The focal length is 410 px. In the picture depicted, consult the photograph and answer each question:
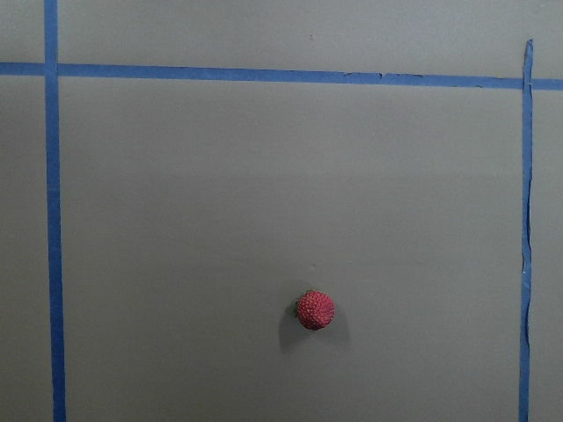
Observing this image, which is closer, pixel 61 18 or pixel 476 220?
pixel 61 18

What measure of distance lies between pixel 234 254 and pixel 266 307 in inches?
2.04

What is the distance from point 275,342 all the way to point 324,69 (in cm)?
23.1

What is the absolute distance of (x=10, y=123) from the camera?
1.027 feet

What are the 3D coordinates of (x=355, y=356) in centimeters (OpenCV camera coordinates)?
(6.3, 12.3, 35.0)

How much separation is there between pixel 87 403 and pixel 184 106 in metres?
0.25

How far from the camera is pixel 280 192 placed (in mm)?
339

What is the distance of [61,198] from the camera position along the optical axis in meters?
0.32

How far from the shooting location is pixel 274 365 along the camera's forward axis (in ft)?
1.12

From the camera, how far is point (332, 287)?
34.6 cm

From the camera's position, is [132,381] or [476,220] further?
[476,220]

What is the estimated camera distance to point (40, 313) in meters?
0.32

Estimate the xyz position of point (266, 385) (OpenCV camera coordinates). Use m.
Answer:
(-0.013, 0.144, 0.342)

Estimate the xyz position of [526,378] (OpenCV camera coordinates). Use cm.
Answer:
(22.2, 15.0, 36.9)

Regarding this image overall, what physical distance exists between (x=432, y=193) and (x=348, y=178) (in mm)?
76

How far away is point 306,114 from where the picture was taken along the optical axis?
1.115 feet

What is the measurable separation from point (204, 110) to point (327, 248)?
0.15m

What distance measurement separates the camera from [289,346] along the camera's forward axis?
1.127ft

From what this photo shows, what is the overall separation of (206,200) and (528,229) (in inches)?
11.24

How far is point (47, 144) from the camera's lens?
317 millimetres
